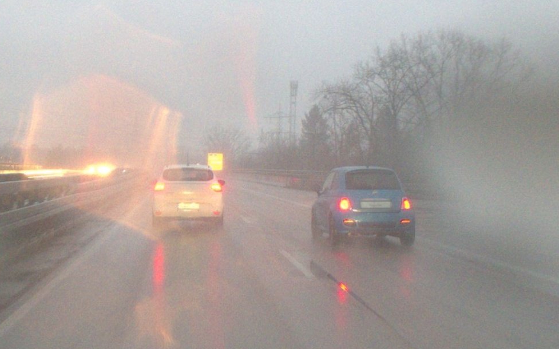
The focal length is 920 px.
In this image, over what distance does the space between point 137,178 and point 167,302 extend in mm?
2729

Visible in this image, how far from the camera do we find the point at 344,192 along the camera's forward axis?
1690 cm

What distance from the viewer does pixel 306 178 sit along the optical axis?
16862 millimetres

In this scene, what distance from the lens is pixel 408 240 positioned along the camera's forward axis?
16834mm

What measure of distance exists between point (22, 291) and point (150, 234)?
968 cm

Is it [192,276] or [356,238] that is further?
[192,276]

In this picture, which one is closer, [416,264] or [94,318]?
[94,318]

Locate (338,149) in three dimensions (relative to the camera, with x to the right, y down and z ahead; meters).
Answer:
(1.07, -0.44, 16.90)

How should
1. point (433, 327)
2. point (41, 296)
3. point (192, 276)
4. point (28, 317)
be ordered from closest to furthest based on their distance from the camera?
point (28, 317) < point (41, 296) < point (433, 327) < point (192, 276)

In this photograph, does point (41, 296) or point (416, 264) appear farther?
point (416, 264)

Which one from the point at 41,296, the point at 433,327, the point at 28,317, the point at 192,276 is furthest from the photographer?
the point at 192,276

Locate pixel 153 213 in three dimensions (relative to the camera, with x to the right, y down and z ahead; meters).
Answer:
(-2.85, 0.84, 20.78)

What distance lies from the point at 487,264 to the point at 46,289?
340 inches

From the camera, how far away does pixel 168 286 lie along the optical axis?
20776 mm

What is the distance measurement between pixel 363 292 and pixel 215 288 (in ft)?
16.5

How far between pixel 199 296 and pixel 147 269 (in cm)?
131

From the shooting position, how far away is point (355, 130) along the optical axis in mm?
16893

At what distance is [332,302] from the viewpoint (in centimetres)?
1677

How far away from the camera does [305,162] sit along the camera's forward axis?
16.9 metres

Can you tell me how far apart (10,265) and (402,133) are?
7.47 metres

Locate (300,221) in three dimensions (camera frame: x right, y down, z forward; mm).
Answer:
(371, 827, 16957)

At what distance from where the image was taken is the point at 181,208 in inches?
820

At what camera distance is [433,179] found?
1695 centimetres
